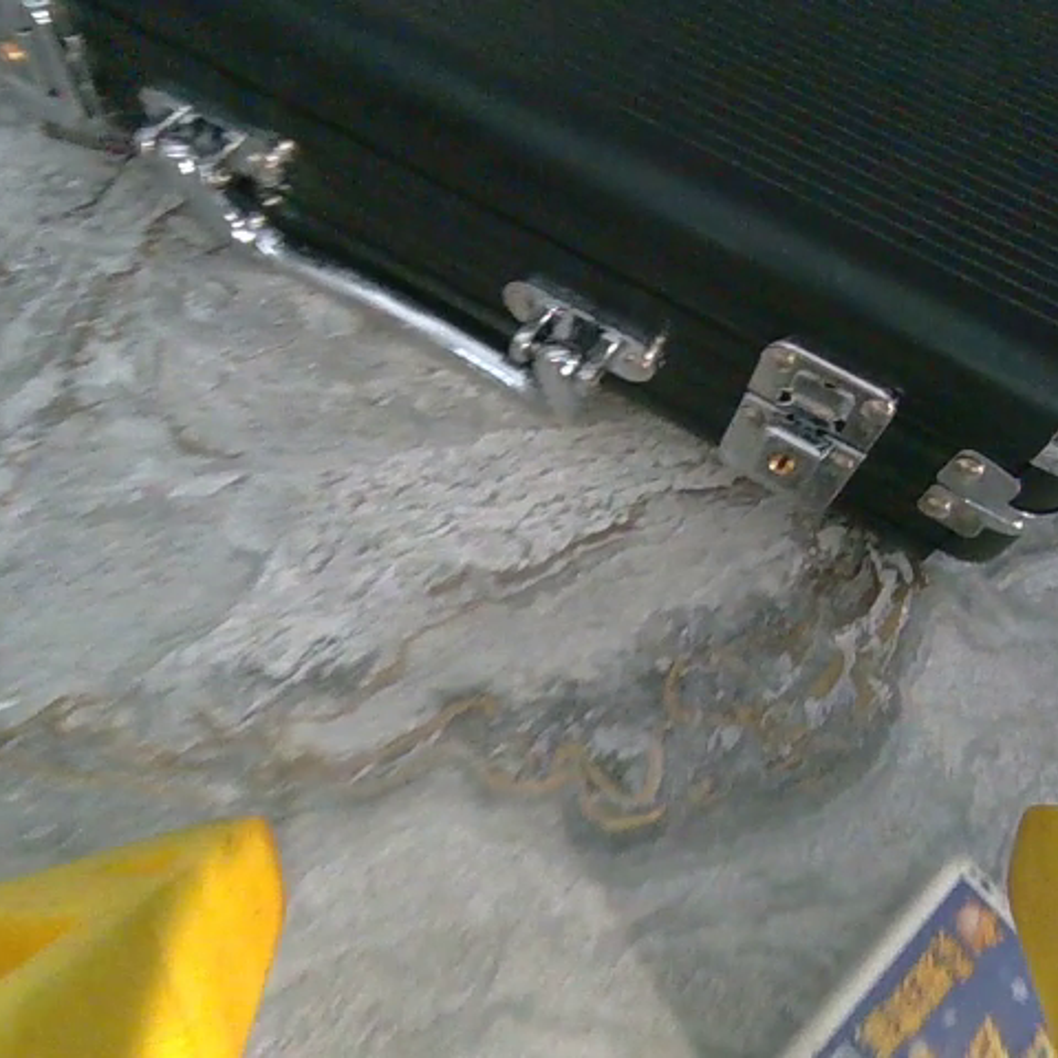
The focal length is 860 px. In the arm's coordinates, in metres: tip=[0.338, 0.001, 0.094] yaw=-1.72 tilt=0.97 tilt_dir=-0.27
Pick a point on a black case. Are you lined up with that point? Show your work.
Black case: at (812, 199)
Going straight down, the gripper lands at: (582, 925)
Gap right in the image: about 0.036 m
Gap up in the image: about 0.119 m
Image right, in the arm's axes = (cos(yaw), sin(yaw)) = (cos(-1.72), sin(-1.72)) = (-0.149, -0.989)
Image up, in the arm's axes = (-sin(yaw), cos(yaw)) = (0.989, -0.149)
Move = gap right * image right + gap up * image up = 0.036 * (-0.149, -0.989) + 0.119 * (0.989, -0.149) = (0.112, -0.053) m
Goal = tip + move = (0.338, 0.001) + (0.112, -0.053) = (0.450, -0.052) m
Distance to move = sqrt(0.112^2 + (-0.053)^2) = 0.124 m
Lined up (within 0.02 m)? 0.124 >= 0.02, so no
